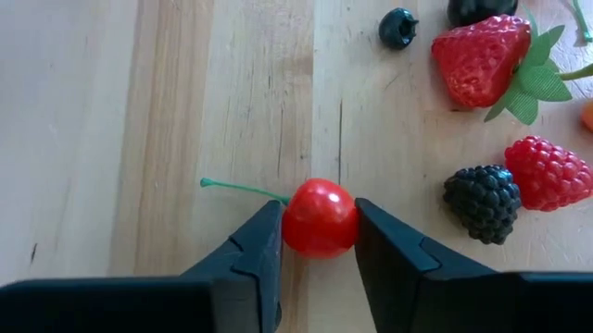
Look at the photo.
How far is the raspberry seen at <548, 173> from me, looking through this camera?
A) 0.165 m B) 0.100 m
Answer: B
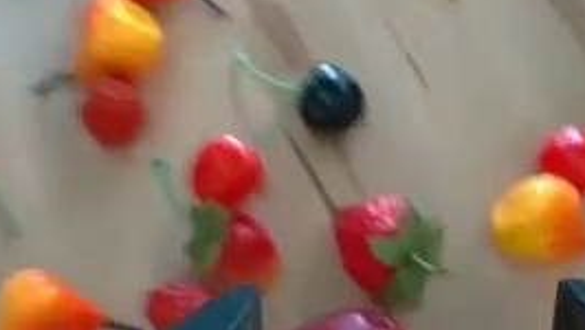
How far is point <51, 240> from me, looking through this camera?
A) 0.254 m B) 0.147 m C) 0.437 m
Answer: A
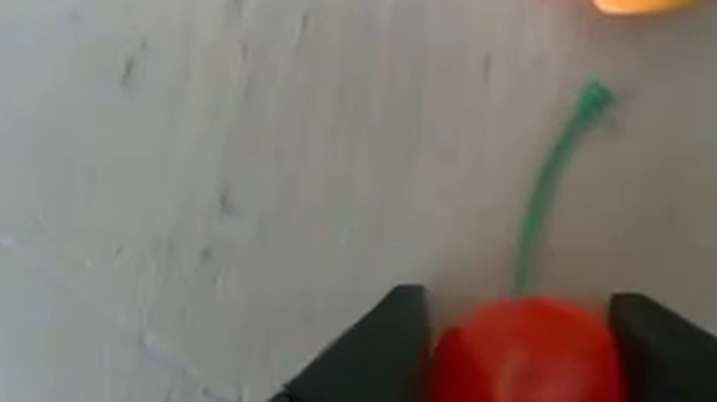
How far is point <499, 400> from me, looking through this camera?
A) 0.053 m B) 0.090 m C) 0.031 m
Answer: B
